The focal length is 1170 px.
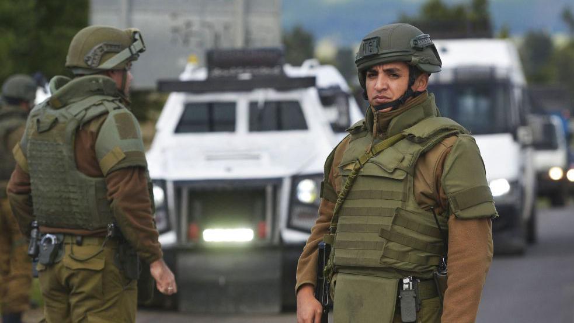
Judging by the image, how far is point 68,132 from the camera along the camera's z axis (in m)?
5.20

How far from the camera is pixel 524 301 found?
11227 mm

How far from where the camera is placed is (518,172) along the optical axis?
1471 centimetres

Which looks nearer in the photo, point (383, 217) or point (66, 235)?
point (383, 217)

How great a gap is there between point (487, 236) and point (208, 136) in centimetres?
721

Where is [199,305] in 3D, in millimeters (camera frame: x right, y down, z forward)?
(-728, 1199, 9766)

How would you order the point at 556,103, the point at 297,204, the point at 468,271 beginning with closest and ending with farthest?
the point at 468,271 → the point at 297,204 → the point at 556,103

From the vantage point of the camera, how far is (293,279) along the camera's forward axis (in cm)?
978

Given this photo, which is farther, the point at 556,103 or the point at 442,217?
the point at 556,103

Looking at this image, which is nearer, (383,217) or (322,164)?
(383,217)

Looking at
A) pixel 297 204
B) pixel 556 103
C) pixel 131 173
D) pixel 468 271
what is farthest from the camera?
pixel 556 103

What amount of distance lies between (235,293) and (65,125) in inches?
184

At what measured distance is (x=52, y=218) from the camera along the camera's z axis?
17.4 feet

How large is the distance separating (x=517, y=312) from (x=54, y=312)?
6157 millimetres

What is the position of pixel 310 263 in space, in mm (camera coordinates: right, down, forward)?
(88, 375, 4332)

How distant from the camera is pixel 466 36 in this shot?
17.9m

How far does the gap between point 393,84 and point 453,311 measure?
2.71 ft

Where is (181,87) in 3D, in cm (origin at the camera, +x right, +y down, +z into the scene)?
(-97, -68, 1083)

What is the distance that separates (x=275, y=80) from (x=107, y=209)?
5.73 metres

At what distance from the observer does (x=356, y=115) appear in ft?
38.9

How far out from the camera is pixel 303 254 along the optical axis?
14.4 feet

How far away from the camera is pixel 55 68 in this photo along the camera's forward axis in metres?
38.3

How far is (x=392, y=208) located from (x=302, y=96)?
713 centimetres
